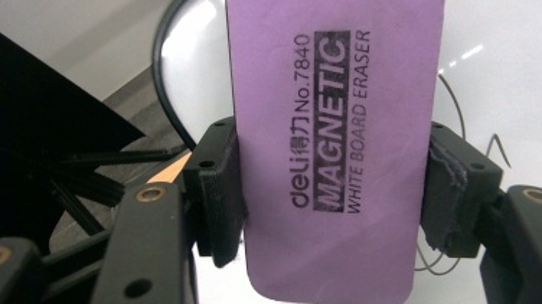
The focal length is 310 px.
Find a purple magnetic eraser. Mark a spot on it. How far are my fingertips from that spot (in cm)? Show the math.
Where the fingertips would meet: pixel (319, 156), depth ≈ 10.8 cm
Purple magnetic eraser: pixel (333, 56), depth ≈ 8.6 cm
Forward = object depth - fingertip depth = 8.6 - 10.8 = -2.2 cm
Right of the fingertips ≈ 0.3 cm
Down from the fingertips ≈ -2.7 cm
Total distance = √(forward² + right² + down²) = √((-2.2)² + 0.3² + (-2.7)²) = 3.5 cm
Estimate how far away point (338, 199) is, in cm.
9.9
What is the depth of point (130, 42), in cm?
133.0
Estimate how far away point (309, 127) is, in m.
0.093
